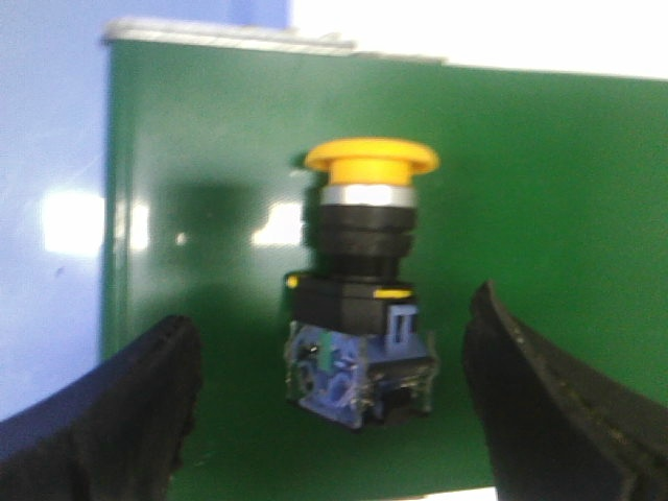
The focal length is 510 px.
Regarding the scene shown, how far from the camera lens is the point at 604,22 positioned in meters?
0.265

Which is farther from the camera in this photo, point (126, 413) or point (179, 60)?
point (179, 60)

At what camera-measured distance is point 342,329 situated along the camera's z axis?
0.143m

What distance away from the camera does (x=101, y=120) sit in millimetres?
219

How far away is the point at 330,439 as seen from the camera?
174 mm

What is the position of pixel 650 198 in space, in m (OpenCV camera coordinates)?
(0.121, -0.011, 0.198)

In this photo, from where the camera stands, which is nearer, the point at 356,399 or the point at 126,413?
the point at 126,413

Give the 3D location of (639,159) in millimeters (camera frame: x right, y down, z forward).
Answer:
(116, -26, 197)

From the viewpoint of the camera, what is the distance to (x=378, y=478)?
0.178 m

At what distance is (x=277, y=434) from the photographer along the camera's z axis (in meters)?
0.170

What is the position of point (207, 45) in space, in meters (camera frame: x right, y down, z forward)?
(-0.040, -0.057, 0.162)

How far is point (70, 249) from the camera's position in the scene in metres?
0.217

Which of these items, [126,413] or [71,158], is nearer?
[126,413]

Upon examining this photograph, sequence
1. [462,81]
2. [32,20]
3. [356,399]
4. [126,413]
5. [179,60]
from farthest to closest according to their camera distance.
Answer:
[32,20] > [462,81] > [179,60] > [356,399] > [126,413]

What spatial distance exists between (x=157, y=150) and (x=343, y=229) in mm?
65

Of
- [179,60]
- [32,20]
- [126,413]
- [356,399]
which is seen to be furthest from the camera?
[32,20]

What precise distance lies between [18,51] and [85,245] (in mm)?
84

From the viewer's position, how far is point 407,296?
145 millimetres

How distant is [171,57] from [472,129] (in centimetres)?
10.4

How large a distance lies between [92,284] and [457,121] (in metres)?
0.163

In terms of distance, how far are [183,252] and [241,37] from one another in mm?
71

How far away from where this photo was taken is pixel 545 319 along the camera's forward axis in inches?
7.51

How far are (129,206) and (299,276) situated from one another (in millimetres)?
58
